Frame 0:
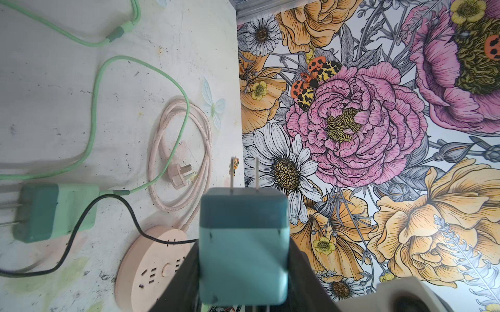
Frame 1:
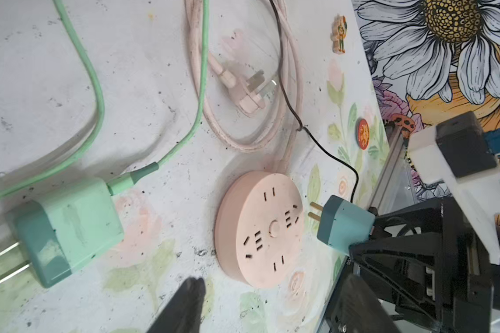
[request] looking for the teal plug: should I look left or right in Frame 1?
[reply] right
